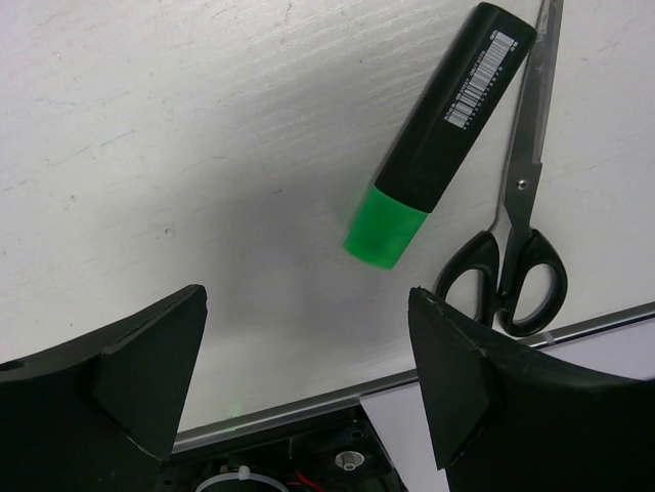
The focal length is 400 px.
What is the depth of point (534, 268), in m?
0.194
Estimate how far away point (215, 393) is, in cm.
24.3
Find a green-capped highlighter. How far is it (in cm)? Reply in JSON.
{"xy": [487, 51], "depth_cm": 13.5}
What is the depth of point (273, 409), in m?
0.253
